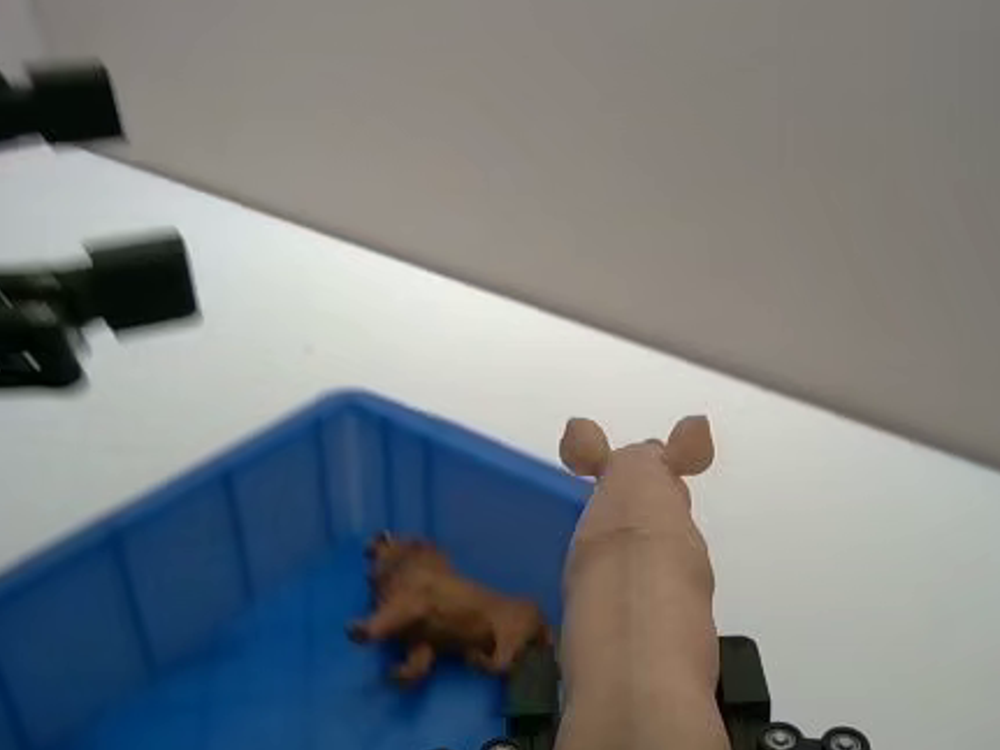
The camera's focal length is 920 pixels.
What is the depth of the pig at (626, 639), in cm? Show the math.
True size: about 2.6 cm
Endpoints: (559, 643), (717, 635)
Size in the image = sqrt((717 - 559)^2 + (643 - 635)^2) = 158 px
Distance = focal length * true size / size in the image = 920 * 2.6 / 158 = 15.1 cm
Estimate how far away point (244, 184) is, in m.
0.725
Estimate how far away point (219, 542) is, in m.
0.343
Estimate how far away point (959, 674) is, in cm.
37.7
